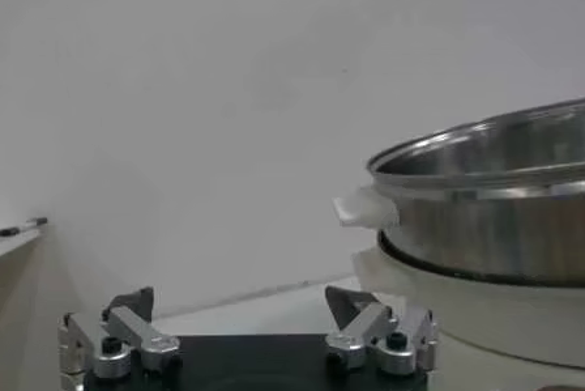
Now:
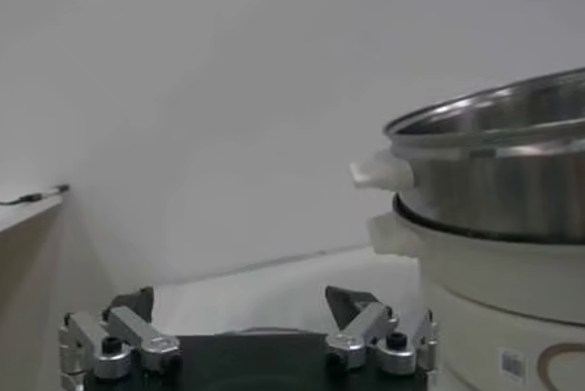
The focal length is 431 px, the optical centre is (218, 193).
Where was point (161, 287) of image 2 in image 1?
hidden
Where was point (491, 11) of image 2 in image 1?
[462, 47]
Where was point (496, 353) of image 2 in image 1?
out of view
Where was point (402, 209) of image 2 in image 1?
[387, 246]
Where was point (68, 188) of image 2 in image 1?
[46, 221]
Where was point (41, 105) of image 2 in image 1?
[18, 137]
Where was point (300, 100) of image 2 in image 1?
[281, 132]
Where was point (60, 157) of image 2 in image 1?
[38, 190]
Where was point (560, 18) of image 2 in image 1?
[526, 55]
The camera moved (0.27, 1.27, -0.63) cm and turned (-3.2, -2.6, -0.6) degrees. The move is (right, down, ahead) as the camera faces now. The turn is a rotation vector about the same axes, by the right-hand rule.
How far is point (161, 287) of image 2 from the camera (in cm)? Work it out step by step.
Match in image 1: hidden, so can't triangulate
Estimated depth ≈ 76.6 cm
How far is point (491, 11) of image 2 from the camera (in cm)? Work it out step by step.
Match in image 1: (462, 47)
Lens distortion: small
With the camera's turn undone = (462, 47) rotated by (3.2, 2.6, 0.6) degrees = (496, 18)
Parallax in y = 18 - 11 = 7 px, too small to triangulate
Estimated depth ≈ 61.2 cm
